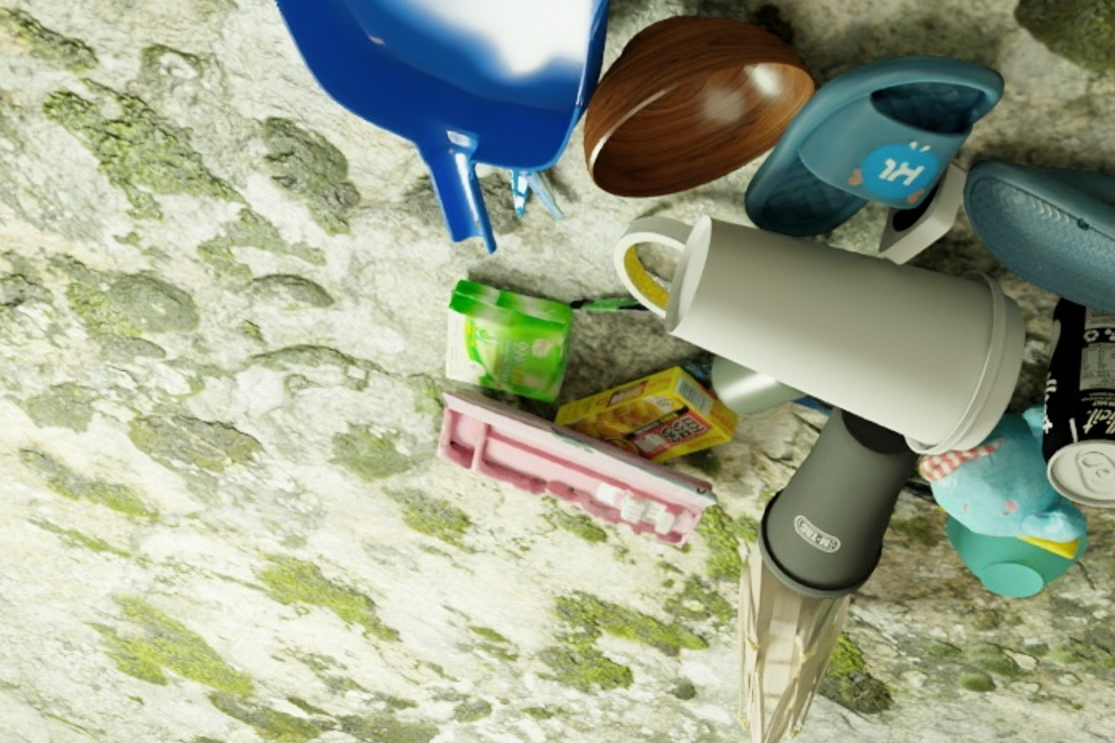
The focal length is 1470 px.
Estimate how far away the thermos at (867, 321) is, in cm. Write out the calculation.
Edge pixels: (667, 302), (1016, 382)
True size parallel to the image plane ≈ 24.1 cm
Size in pixels = √((1016 - 667)² + (382 - 302)²) = 358 px
Distance = focal length × true size / size in pixels = 1470 × 24.1 / 358 = 99.0 cm
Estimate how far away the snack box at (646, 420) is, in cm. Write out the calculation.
Edge pixels: (556, 421), (737, 419)
True size parallel to the image plane ≈ 15.1 cm
Size in pixels = √((737 - 556)² + (421 - 419)²) = 181 px
Distance = focal length × true size / size in pixels = 1470 × 15.1 / 181 = 122.6 cm
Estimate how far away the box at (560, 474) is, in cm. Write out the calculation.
Edge pixels: (443, 419), (700, 518)
True size parallel to the image plane ≈ 22.7 cm
Size in pixels = √((700 - 443)² + (518 - 419)²) = 275 px
Distance = focal length × true size / size in pixels = 1470 × 22.7 / 275 = 121.3 cm
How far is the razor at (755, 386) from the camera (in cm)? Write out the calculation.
Edge pixels: (691, 362), (824, 414)
True size parallel to the image plane ≈ 11.4 cm
Size in pixels = √((824 - 691)² + (414 - 362)²) = 143 px
Distance = focal length × true size / size in pixels = 1470 × 11.4 / 143 = 117.2 cm
